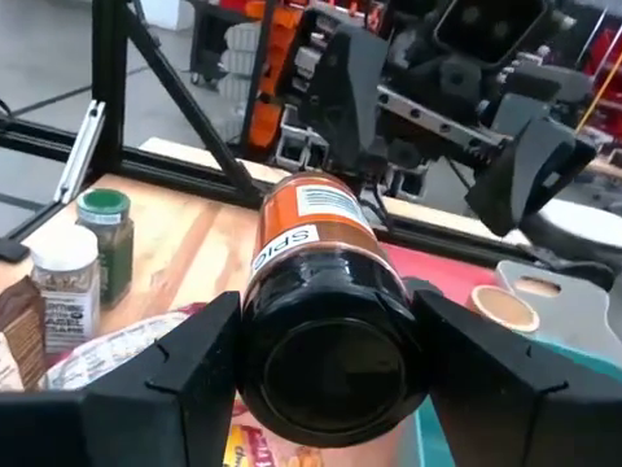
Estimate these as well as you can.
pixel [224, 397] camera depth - 8.5 cm
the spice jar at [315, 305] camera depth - 8.4 cm
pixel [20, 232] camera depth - 45.7 cm
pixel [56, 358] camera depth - 31.4 cm
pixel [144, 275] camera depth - 45.2 cm
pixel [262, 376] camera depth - 8.7 cm
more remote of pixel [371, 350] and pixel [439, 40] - pixel [439, 40]
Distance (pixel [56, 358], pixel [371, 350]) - 32.0 cm
